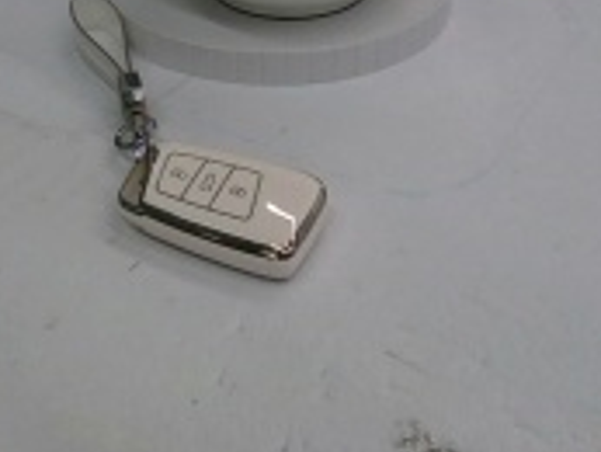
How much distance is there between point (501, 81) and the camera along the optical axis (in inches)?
12.68

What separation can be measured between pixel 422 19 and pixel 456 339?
0.557 ft

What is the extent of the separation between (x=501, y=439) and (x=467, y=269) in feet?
0.201

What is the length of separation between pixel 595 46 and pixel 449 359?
19.8 cm

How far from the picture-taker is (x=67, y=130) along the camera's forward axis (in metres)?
0.287

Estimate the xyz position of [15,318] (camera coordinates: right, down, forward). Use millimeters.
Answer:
(-84, 27, 216)

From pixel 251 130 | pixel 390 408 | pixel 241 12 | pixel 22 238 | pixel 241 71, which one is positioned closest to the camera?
pixel 390 408

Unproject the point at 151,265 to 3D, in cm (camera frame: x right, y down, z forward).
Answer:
(-4.7, 1.3, 23.4)

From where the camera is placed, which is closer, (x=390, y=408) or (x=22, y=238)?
(x=390, y=408)

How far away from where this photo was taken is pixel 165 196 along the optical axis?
23.7 cm

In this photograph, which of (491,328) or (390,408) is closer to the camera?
(390,408)

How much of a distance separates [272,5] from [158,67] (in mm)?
55

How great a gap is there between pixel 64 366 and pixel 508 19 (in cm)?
26.4

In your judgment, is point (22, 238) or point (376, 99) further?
point (376, 99)

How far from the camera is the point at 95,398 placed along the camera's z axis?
7.73 inches

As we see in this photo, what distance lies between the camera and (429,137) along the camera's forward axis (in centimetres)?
29.0

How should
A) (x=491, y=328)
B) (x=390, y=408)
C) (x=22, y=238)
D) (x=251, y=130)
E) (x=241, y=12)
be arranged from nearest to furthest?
(x=390, y=408)
(x=491, y=328)
(x=22, y=238)
(x=251, y=130)
(x=241, y=12)

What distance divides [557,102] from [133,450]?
219mm

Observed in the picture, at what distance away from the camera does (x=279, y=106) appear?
303mm

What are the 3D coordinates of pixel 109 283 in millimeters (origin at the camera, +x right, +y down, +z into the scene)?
(-59, 18, 228)

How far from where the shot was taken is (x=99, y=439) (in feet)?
0.613

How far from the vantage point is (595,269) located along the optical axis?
9.47 inches

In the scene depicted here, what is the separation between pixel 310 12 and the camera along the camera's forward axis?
322mm
